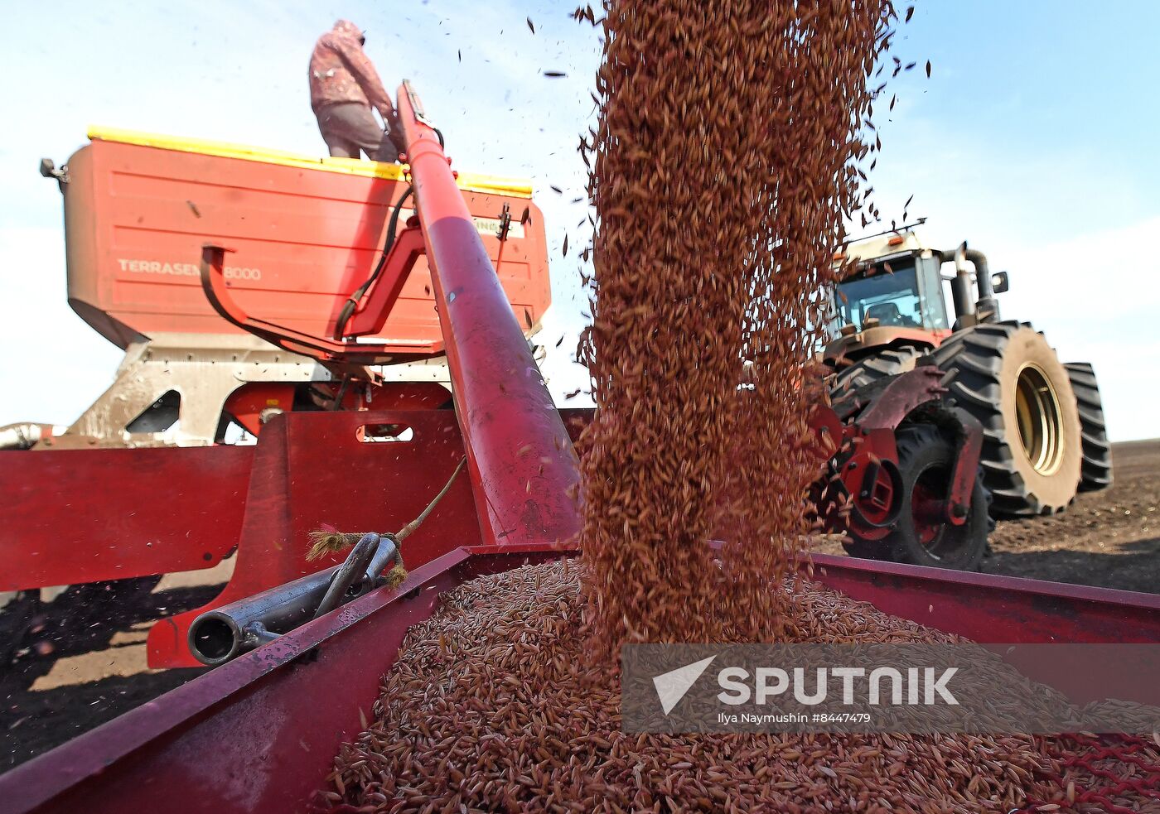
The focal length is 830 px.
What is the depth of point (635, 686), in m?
2.833
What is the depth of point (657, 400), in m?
3.005
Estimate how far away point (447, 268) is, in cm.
497.7
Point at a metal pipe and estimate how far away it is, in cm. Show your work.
Location: (489, 363)
Edges: (405, 81), (544, 541)
Span in the image = sqrt((544 - 405)**2 + (541 - 81)**2) = 481 px
Real span ~ 253.6 cm
Depth = focal length * real span / span in the image = 830 * 253.6 / 481 = 437.6 cm
